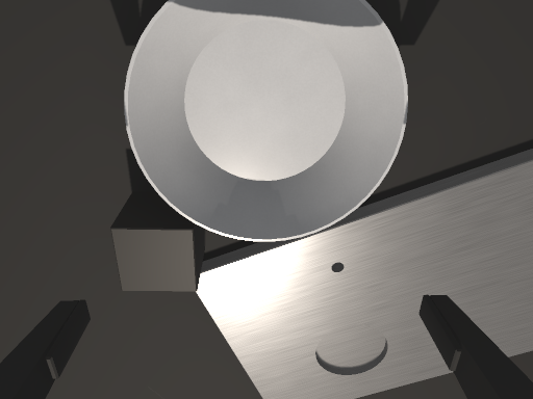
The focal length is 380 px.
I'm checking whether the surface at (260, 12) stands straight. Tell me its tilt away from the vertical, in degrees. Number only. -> 34
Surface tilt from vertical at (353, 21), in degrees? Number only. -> 33
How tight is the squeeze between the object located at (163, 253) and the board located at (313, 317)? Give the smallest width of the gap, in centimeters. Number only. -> 0.7
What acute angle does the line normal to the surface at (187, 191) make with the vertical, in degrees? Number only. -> 57
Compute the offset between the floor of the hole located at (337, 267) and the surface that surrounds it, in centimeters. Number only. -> 0.7
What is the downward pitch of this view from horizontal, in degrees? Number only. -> 62
